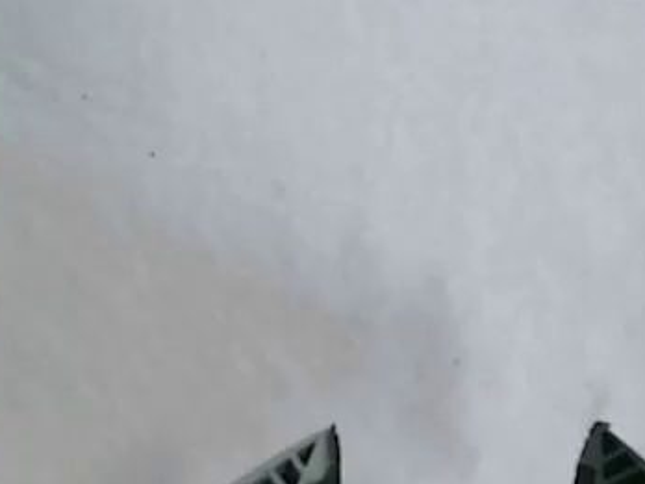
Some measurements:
1. Tell me the distance from the viewpoint to the spot at (490, 225).
5.8 in or so.
2. Distance of the spot at (490, 225) relative to the spot at (217, 208)?
~1.9 in
3. Depth of the spot at (217, 208) from the viewer?
6.0 in.
4. depth from camera for the spot at (321, 186)
About 5.9 in from the camera.
5. Is the spot at (275, 62) less than 10 in from the camera?
yes
6. Checking: how far is the spot at (43, 12) from my camera right now?
Close to 6.2 in.
7. The spot at (314, 366) — depth?
I'd estimate 5.8 in.
8. Is the spot at (356, 8) more than 9 in from where the picture was taken?
no
